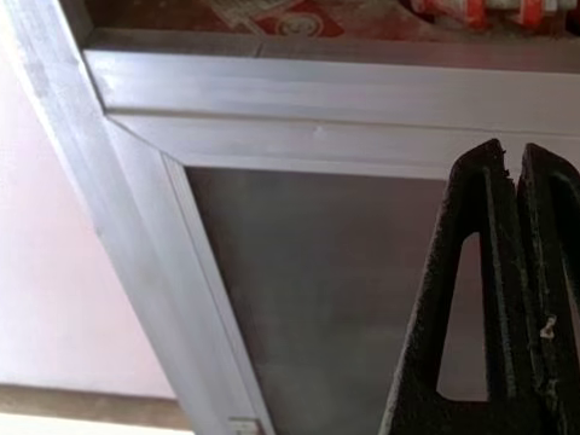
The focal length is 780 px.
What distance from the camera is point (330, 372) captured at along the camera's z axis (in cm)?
59.3

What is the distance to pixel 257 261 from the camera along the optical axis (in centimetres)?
50.9

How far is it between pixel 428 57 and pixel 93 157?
0.663ft

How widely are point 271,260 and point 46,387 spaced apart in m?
0.801

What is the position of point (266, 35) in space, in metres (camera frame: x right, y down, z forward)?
(-0.011, -0.099, 0.433)

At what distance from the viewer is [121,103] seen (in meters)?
0.432

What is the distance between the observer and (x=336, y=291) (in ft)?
1.689

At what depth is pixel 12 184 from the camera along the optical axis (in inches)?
34.00

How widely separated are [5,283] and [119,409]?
0.272 metres

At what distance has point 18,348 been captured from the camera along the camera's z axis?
1.126m

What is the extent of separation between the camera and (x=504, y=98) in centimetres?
36.7

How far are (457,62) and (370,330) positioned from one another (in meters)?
0.233

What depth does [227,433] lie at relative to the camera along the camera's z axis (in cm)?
69.6

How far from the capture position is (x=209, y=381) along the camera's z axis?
0.633 m

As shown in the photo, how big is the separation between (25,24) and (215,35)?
0.088m

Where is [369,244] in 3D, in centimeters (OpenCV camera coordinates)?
(4.8, 1.6, 47.4)

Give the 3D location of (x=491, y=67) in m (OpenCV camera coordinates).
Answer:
(0.095, -0.072, 0.361)
